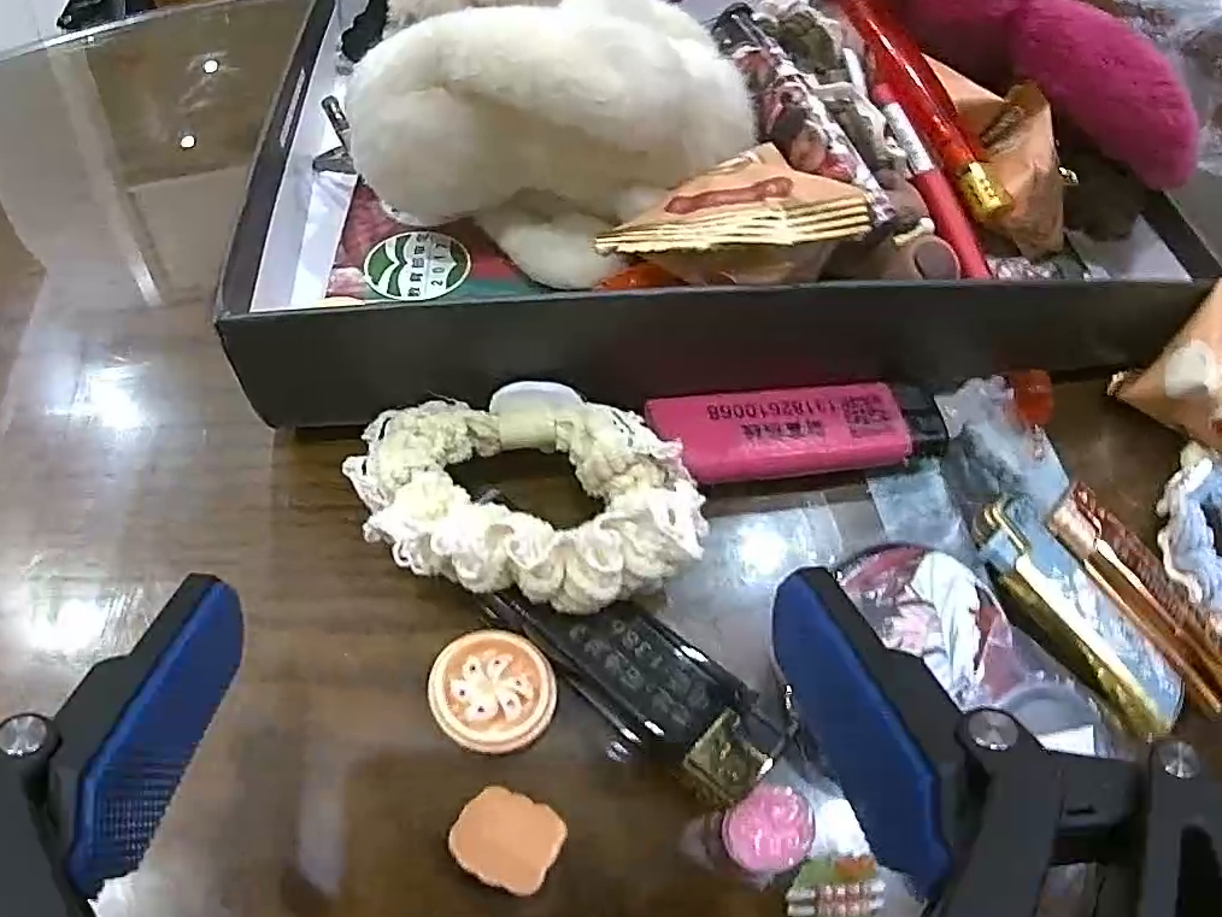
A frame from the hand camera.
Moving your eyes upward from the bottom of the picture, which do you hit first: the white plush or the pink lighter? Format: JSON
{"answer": "the pink lighter"}
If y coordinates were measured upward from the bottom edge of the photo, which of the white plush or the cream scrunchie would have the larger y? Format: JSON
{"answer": "the white plush"}
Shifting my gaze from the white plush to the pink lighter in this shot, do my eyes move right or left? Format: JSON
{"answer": "right"}
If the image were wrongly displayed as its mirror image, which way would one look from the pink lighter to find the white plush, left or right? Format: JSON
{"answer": "right"}
